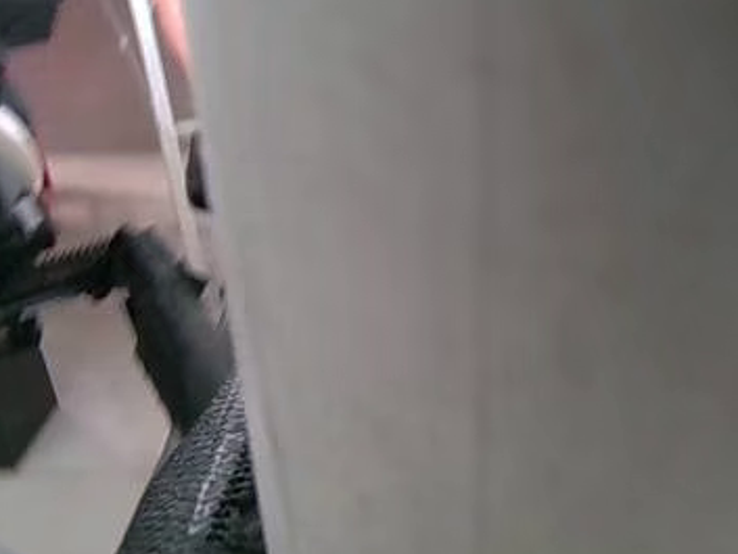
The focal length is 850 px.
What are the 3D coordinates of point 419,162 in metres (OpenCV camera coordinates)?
(0.003, -0.007, 0.051)

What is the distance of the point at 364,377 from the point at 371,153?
0.053 feet

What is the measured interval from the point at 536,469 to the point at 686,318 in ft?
0.048

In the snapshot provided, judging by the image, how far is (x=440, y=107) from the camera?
4.9 cm

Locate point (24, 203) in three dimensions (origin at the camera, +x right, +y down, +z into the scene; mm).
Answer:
(-81, -18, 206)

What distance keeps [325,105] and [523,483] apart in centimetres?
2.8

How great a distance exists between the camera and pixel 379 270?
0.180 feet

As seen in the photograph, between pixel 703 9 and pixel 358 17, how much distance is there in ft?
0.064

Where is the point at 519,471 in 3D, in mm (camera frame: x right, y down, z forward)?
(10, 13, 58)

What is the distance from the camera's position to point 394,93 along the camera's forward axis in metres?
0.050

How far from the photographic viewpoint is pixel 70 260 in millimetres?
227

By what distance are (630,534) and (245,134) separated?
38mm

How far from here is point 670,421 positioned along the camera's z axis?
0.054m

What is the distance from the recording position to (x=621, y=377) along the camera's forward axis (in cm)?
5.3

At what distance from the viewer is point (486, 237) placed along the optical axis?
0.167 ft

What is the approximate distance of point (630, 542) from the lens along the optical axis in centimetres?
5.9

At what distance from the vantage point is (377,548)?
0.210 feet

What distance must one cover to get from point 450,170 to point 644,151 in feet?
0.037
